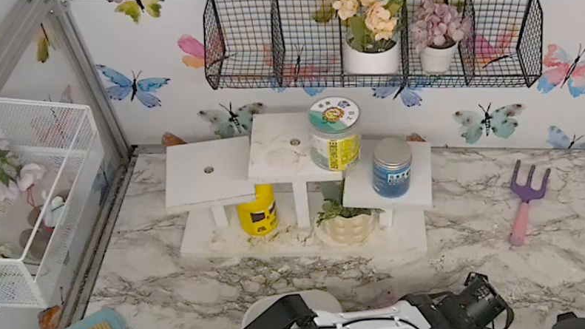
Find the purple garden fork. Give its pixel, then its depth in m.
(527, 192), 1.164 m
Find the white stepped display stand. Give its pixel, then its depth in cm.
(259, 191), 97.9 cm
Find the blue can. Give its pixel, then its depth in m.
(392, 157), 0.898 m
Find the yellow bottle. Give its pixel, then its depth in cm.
(259, 216), 101.6 cm
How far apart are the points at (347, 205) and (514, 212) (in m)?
0.374
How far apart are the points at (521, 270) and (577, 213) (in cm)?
19.0
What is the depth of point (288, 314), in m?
0.544
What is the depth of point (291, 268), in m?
1.045
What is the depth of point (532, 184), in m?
1.178
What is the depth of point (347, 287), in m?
1.019
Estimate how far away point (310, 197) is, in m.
1.021
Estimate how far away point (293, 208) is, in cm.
104.9
